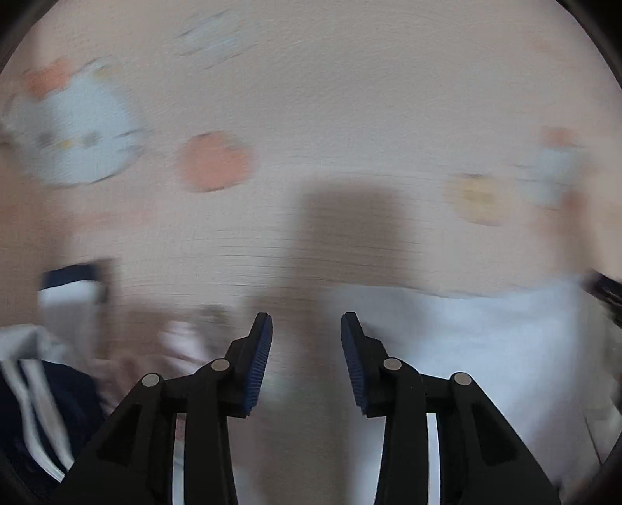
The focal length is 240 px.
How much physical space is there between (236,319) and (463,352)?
0.487 ft

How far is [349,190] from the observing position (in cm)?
16.4

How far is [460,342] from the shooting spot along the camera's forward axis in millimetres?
127

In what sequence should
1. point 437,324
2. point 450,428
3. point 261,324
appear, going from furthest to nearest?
point 437,324, point 261,324, point 450,428

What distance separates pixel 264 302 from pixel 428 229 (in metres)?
0.124

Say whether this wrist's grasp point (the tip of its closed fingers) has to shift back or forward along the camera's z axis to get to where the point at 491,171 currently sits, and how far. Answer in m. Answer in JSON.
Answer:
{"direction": "forward", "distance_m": 0.036}

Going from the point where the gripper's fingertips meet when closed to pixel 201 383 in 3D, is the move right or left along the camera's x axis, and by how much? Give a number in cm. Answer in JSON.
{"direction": "left", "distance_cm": 3.4}

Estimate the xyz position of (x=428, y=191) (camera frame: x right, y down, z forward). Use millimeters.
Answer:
(93, -53, 163)

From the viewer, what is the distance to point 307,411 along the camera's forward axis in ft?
0.394

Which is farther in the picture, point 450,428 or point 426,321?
point 426,321

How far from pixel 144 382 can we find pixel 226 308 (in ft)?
0.266

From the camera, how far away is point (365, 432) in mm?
113

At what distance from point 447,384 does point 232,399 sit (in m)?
0.073

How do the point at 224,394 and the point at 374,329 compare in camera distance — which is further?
the point at 374,329

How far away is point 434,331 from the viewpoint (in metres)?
0.131

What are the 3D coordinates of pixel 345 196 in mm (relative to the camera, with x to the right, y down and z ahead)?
(26, -45, 163)

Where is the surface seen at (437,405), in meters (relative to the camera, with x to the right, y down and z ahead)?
(0.044, 0.050, 0.062)

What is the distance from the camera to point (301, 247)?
0.153 m

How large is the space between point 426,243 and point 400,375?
110 millimetres

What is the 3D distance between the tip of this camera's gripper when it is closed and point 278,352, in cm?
2.7

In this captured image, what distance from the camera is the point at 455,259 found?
0.148 m

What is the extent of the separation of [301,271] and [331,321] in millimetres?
36

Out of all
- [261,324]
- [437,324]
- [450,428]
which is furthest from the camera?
[437,324]

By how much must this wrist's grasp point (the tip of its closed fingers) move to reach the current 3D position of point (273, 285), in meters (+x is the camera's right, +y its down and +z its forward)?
(-0.021, -0.019, 0.015)

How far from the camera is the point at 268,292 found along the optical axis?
145 mm

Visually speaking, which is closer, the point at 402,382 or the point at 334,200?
the point at 402,382

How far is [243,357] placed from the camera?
8.2cm
